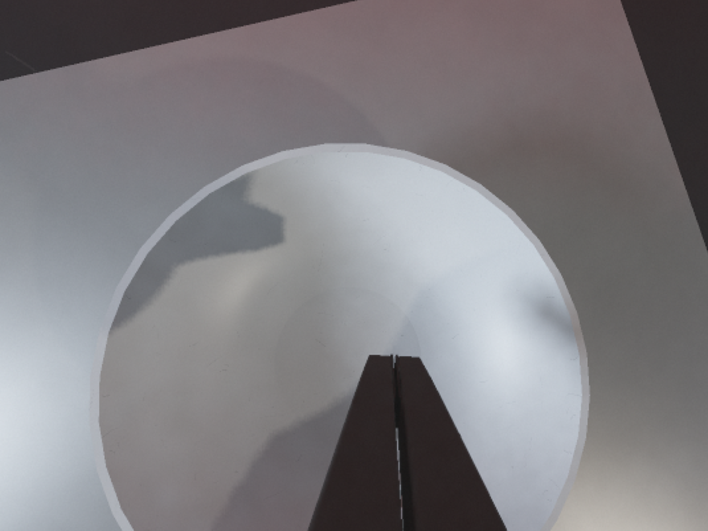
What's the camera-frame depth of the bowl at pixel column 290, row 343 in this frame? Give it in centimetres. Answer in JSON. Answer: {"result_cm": 16.8}
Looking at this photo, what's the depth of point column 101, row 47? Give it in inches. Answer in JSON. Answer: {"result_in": 7.0}
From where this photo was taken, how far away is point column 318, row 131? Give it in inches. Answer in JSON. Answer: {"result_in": 7.1}
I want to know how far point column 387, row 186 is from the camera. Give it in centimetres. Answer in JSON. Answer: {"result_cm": 14.6}
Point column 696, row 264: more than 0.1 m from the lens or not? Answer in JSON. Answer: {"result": true}
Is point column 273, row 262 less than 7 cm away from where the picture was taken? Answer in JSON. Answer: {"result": false}
